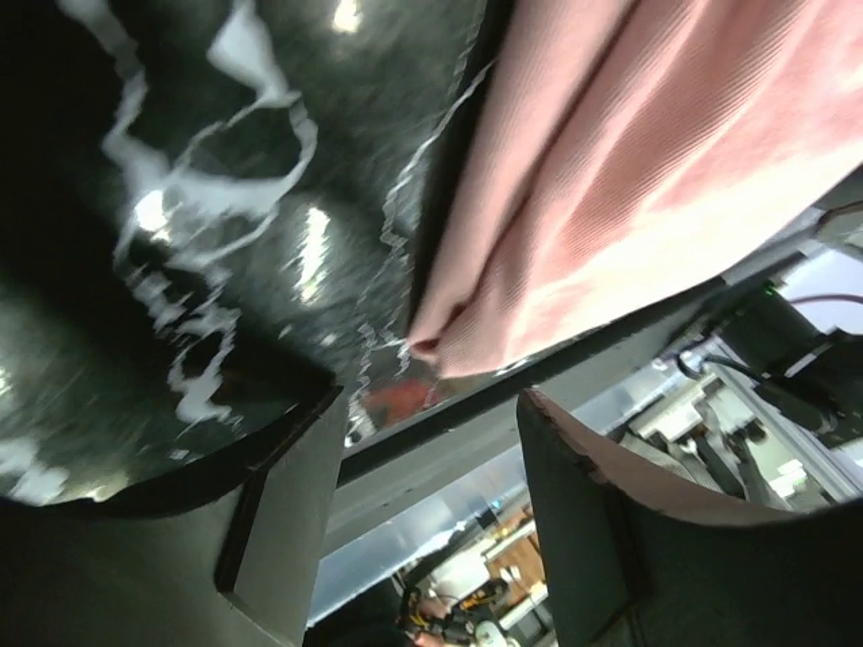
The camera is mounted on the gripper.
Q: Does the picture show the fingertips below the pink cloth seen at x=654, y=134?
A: yes
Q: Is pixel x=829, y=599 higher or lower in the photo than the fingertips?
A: lower
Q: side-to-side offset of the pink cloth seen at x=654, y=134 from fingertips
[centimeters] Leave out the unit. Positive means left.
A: -4.3
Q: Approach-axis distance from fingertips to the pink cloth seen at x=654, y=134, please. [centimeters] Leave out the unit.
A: 1.0
